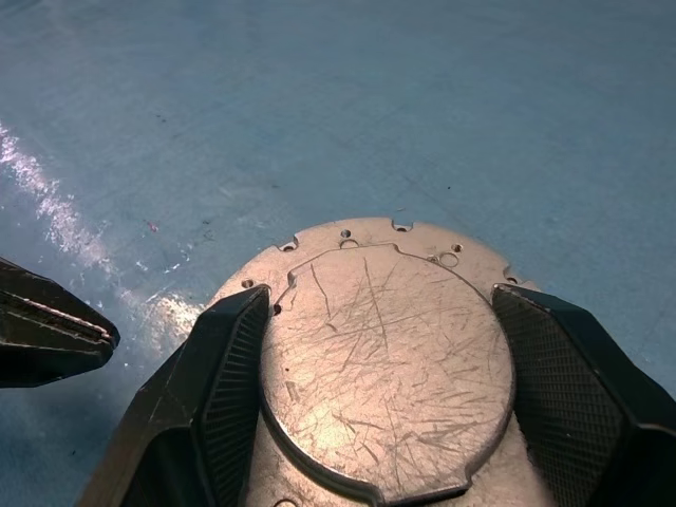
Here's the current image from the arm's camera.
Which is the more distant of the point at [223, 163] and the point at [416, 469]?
the point at [223, 163]
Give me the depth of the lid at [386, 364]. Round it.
3 in
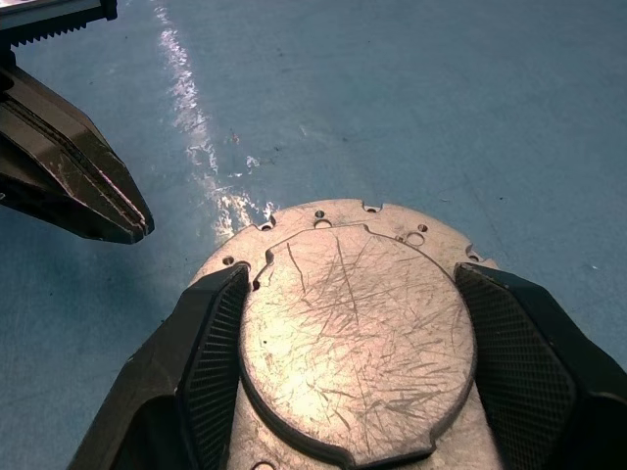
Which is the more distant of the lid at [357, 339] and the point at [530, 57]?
the point at [530, 57]
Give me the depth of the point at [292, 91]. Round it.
9 in
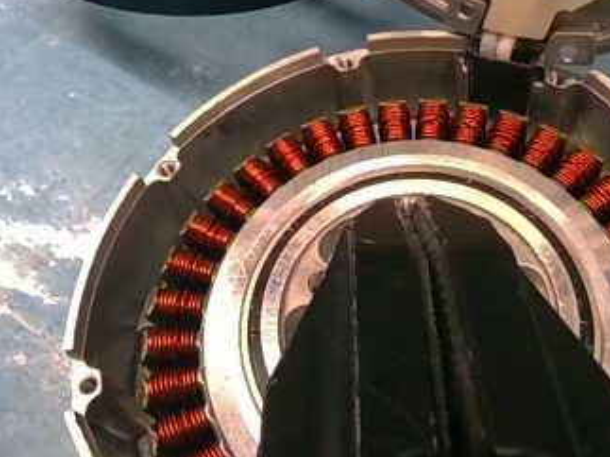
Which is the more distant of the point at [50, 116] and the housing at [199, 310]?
the point at [50, 116]
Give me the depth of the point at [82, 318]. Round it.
4 in
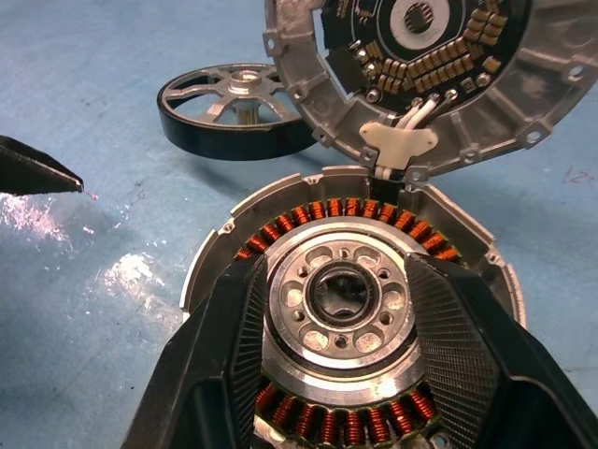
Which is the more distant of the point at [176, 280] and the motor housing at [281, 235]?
the point at [176, 280]
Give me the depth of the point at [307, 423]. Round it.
4 in
